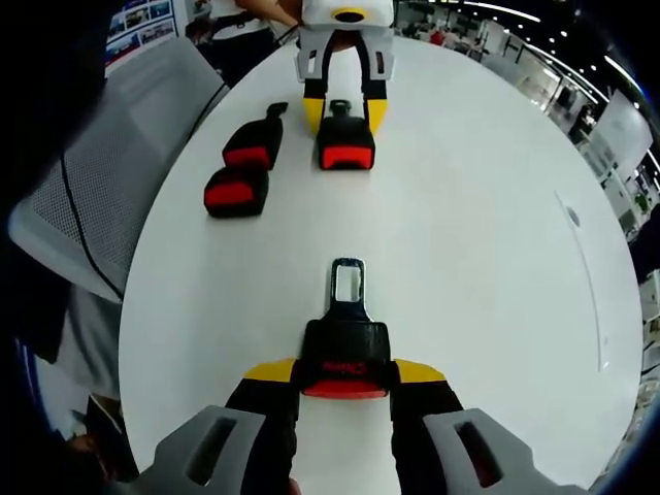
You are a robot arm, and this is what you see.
The surface at (x=192, y=205) sits deeper in the scene than the surface at (x=167, y=300), by 4 cm.
Between the surface at (x=193, y=380) and the surface at (x=459, y=128), the one lying at greater depth is the surface at (x=459, y=128).
As far as I can tell, the surface at (x=356, y=104) is 26 cm from the camera.
The camera is separated from the surface at (x=455, y=281) by 16 cm.
The surface at (x=449, y=252) appears at a camera distance of 17 cm.
